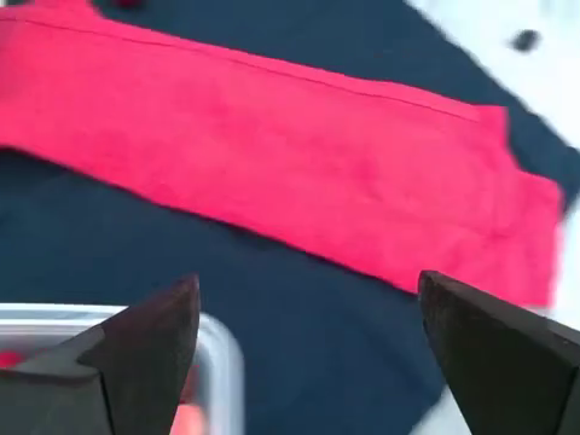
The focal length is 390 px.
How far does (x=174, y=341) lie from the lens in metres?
0.084

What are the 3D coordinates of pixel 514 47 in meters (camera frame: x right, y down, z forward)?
(0.191, -0.145, 0.343)

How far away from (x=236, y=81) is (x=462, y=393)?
237 millimetres

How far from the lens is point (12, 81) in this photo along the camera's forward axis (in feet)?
0.797

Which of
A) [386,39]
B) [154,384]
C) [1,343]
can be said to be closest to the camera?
[154,384]

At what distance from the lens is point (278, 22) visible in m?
0.307

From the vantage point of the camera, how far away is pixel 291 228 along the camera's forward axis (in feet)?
0.776

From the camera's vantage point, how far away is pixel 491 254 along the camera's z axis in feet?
0.808

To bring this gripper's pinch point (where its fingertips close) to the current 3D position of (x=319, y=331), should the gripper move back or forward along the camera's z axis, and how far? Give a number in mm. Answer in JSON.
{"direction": "forward", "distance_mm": 112}

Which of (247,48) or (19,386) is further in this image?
(247,48)

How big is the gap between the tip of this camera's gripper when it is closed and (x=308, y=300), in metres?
0.121

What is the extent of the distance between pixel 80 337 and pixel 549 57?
0.413 meters

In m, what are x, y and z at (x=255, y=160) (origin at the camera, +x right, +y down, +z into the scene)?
(-0.023, -0.037, 0.253)

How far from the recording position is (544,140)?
308 mm

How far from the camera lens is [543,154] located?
11.86 inches

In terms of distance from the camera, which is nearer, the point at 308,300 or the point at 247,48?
the point at 308,300

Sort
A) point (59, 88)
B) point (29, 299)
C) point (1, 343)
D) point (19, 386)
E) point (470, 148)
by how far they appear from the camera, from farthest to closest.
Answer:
point (470, 148), point (59, 88), point (29, 299), point (1, 343), point (19, 386)

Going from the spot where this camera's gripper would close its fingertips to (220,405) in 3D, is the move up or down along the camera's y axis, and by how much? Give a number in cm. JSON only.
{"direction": "down", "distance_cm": 5.8}

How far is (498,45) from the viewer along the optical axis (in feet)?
1.118

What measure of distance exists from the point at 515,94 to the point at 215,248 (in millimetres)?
270

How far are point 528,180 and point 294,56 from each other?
18.8 cm

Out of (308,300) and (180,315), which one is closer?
(180,315)

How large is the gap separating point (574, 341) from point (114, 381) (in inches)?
2.98

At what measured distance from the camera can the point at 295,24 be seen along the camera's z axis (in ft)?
1.014

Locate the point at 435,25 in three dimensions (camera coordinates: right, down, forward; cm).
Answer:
(12.2, -16.1, 33.4)

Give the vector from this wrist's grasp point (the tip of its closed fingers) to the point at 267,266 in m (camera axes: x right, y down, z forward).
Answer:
(-0.018, 0.009, 0.122)

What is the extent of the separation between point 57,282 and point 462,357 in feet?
0.676
